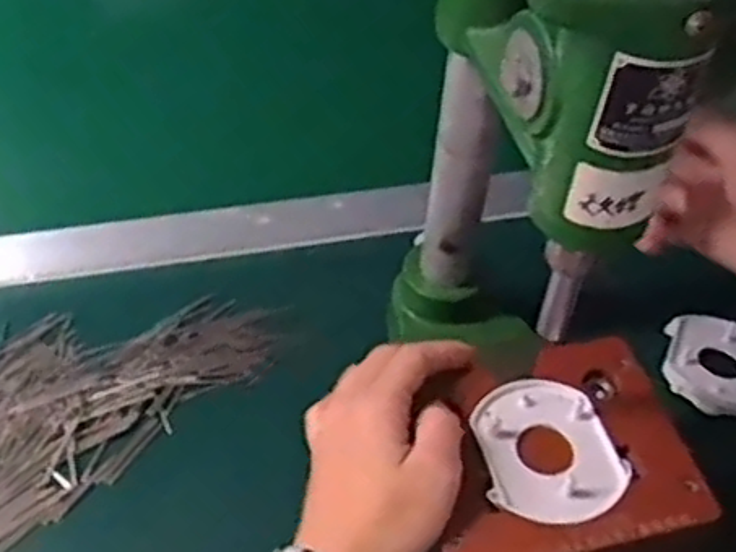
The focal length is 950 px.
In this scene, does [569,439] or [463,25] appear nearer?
[463,25]

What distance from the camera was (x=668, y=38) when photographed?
0.27m

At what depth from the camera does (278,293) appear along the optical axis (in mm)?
586

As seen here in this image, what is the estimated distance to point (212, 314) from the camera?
0.54 meters

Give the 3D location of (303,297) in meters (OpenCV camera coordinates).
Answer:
(-0.040, 0.014, 0.587)

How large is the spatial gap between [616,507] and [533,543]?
4.3 cm

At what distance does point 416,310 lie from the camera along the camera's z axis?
0.52 metres

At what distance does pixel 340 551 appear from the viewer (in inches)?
14.47

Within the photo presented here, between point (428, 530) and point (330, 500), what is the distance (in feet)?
0.13

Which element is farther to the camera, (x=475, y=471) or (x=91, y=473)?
(x=91, y=473)

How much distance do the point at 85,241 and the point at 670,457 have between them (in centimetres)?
37.9

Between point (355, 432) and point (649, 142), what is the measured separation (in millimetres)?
170

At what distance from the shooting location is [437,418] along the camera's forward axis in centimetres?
39.7

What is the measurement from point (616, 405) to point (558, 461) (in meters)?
0.04

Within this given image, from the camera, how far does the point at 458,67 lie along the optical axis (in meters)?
0.40

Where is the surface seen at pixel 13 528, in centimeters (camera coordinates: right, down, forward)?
(-16.8, 12.0, 45.0)

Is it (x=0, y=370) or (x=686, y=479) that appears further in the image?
(x=0, y=370)

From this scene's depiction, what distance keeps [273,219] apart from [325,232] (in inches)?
1.35

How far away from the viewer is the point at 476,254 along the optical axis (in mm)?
484

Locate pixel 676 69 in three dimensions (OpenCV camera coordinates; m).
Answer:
(0.089, -0.060, 0.274)

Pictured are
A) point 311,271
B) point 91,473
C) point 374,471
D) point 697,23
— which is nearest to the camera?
point 697,23

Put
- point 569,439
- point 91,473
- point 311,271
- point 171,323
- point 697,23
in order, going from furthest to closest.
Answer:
point 311,271, point 171,323, point 91,473, point 569,439, point 697,23

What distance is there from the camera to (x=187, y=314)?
535 millimetres
